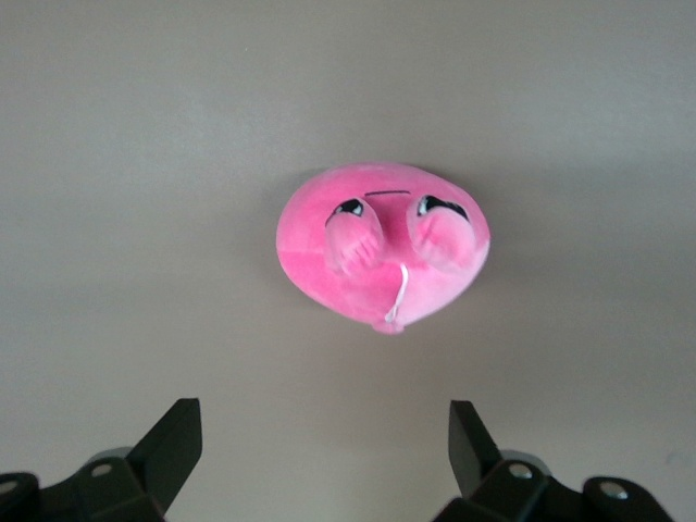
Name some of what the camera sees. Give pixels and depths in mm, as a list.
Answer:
- pink toy (383, 246): 285 mm

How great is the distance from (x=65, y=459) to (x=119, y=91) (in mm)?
463

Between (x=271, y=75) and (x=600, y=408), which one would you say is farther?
(x=600, y=408)

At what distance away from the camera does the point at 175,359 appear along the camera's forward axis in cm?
50.0

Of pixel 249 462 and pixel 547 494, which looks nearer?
pixel 547 494

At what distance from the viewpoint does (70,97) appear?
0.43 metres

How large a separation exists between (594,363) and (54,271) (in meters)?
0.63

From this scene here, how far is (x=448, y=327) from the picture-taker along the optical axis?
47.9cm

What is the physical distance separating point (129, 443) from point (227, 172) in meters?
0.37

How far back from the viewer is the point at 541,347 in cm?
48.1

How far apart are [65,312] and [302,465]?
0.34m

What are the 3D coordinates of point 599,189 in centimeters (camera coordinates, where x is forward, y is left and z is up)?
(43.5, -25.8, 7.9)

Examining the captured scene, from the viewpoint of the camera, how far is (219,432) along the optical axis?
20.59 inches

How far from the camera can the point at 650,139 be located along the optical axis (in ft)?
1.38

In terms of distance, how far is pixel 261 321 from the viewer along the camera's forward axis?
485 millimetres

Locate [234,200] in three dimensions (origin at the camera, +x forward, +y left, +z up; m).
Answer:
(0.451, 0.125, 0.070)

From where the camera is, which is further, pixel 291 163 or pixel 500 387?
pixel 500 387

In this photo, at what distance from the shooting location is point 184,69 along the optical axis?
420 millimetres
